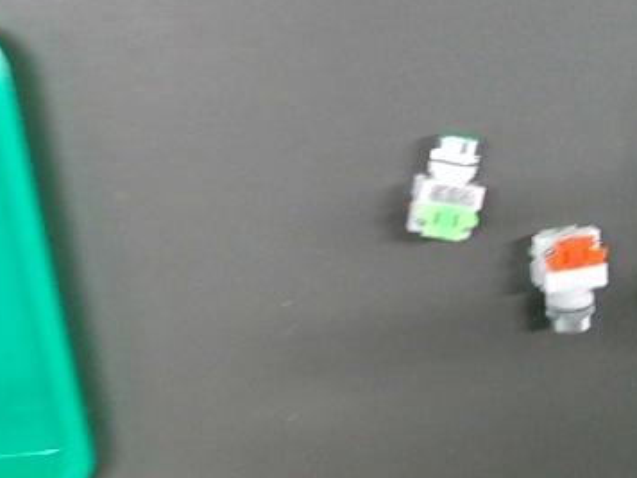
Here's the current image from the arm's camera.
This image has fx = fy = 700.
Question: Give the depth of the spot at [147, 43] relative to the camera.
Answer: 42.5 cm

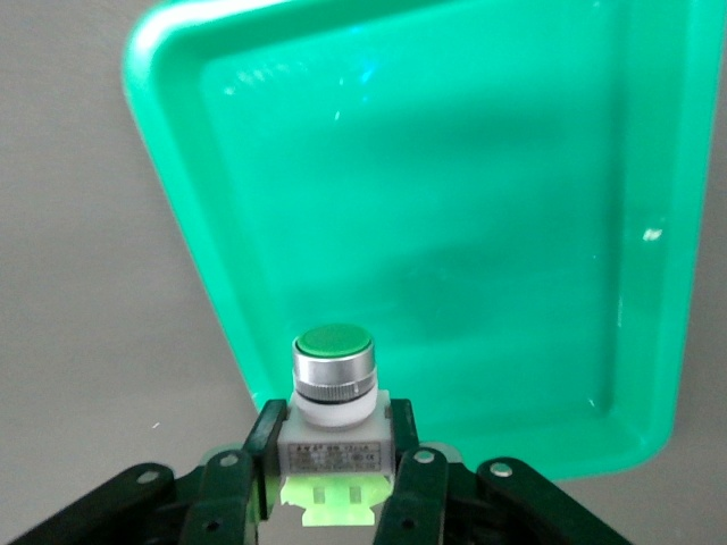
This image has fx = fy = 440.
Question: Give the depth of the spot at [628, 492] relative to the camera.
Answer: 36.1 cm

